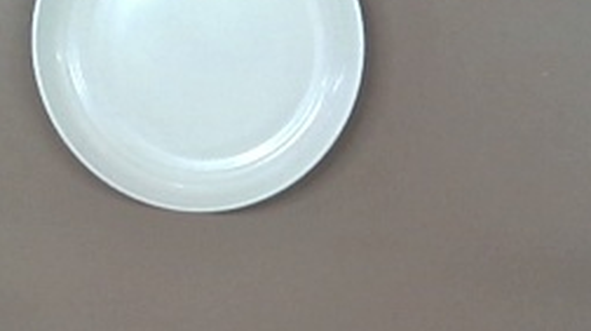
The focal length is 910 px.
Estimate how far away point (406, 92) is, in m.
0.562
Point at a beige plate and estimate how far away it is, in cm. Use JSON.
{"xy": [200, 43], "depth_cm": 56.1}
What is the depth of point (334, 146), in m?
0.571
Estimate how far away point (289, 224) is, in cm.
58.5
